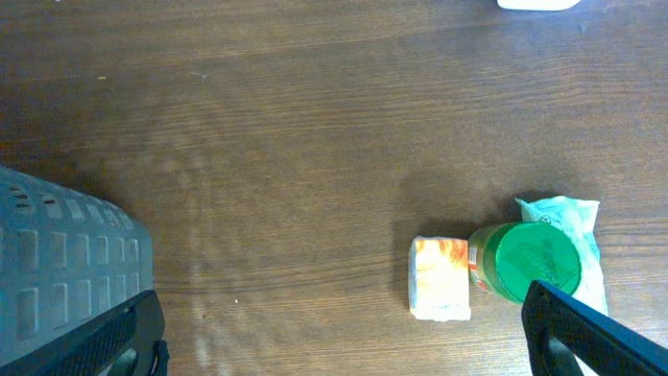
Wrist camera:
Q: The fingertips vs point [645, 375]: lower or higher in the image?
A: In the image, the fingertips appear higher than point [645, 375].
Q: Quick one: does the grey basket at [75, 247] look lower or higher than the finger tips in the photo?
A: The grey basket at [75, 247] is higher in the photo.
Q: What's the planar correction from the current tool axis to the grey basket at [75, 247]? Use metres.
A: The gripper should go 0.185 metres to the left and 0.071 metres down.
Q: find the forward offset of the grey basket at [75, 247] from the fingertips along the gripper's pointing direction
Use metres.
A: Looks like 0.126 metres.
